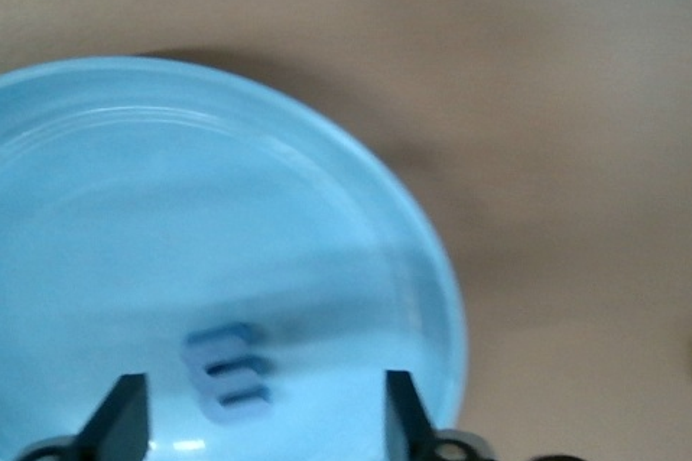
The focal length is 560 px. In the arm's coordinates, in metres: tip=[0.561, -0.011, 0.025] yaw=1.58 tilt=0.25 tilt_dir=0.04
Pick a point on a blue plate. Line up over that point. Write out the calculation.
Blue plate: pixel (81, 214)
Going straight down, the gripper lands at: (271, 332)
Offset right in the picture ≈ -0.060 m
Offset up in the picture ≈ 0.046 m
Picture right, in the arm's axes = (cos(yaw), sin(yaw)) = (cos(1.58), sin(1.58)) = (-0.009, 1.000)
Picture up, in the arm's axes = (-sin(yaw), cos(yaw)) = (-1.000, -0.009)
Move = offset right · picture right + offset up · picture up = -0.060 · (-0.009, 1.000) + 0.046 · (-1.000, -0.009) = (-0.045, -0.060) m
Goal = tip + move = (0.561, -0.011) + (-0.045, -0.060) = (0.516, -0.071) m
Distance to move = √((-0.045)² + (-0.060)²) = 0.075 m
Lined up to begin with (within 0.02 m)? 0.075 ≥ 0.02, so no
